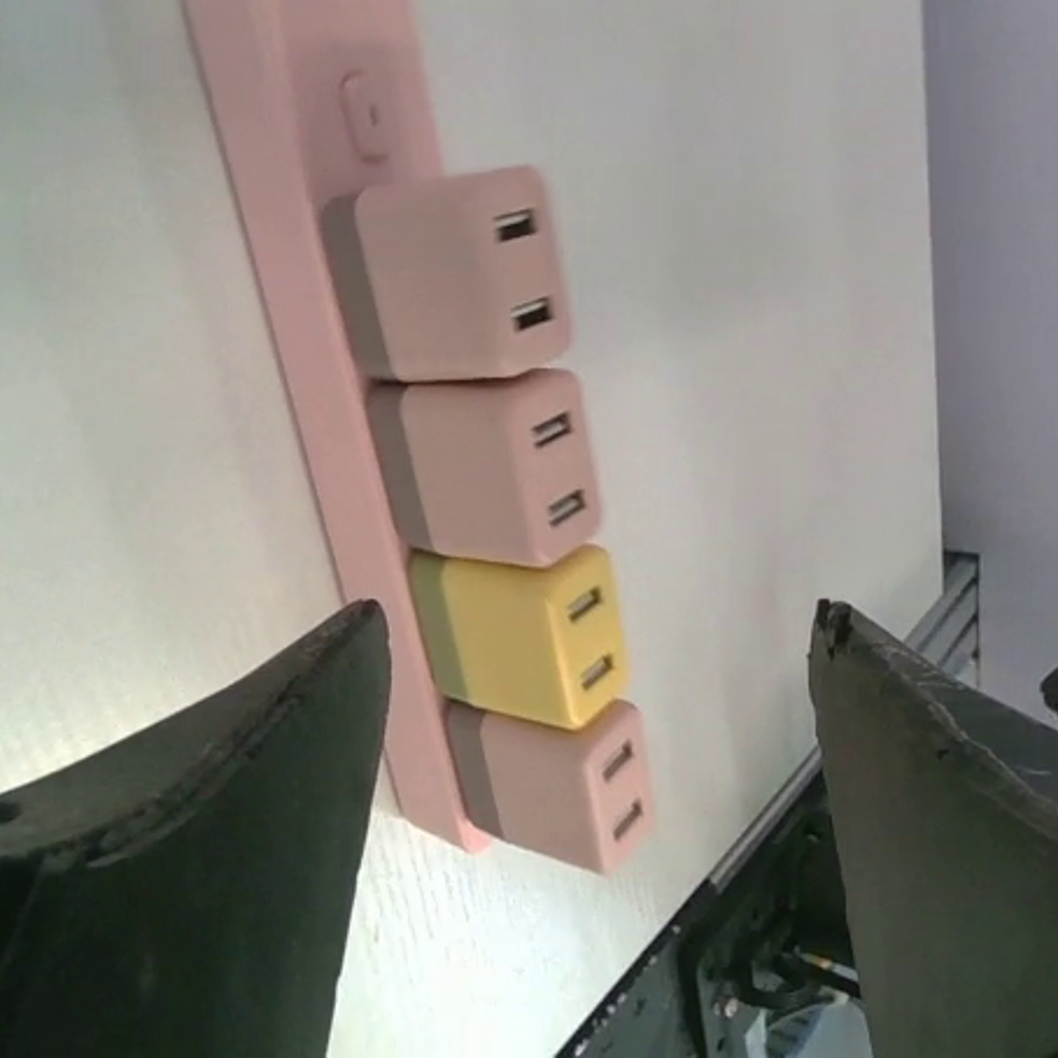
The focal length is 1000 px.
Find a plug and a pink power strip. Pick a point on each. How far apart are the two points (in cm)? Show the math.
Plug: at (434, 243), depth ≈ 19.9 cm
Pink power strip: at (297, 3), depth ≈ 20.8 cm
Difference across the image ≈ 6.1 cm
Depth difference = 20.8 − 19.9 = 0.9 cm
Distance = √(difference across the image² + depth difference²) = √(6.1² + 0.9²) = 6.2 cm
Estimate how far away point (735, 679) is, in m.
0.446
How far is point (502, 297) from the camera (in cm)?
19.9
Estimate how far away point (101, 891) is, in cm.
6.4
